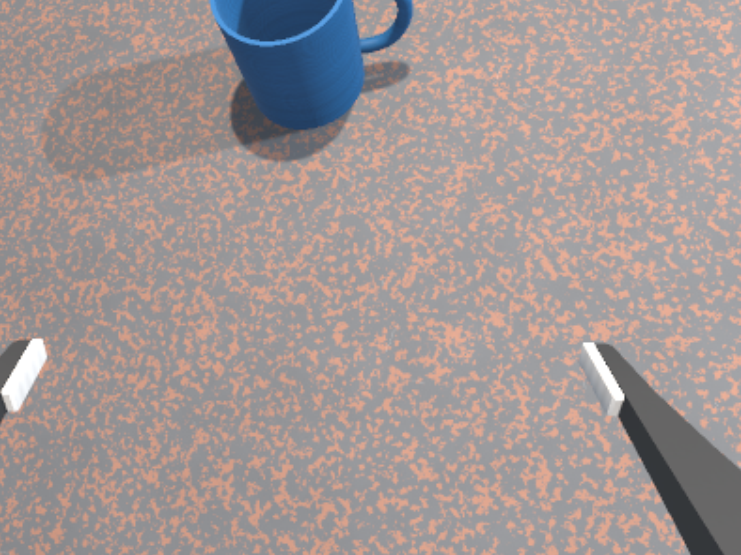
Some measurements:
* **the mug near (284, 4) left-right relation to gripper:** left
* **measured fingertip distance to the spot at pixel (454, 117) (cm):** 35.4
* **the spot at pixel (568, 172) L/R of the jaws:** right
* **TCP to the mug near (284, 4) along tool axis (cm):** 38.5
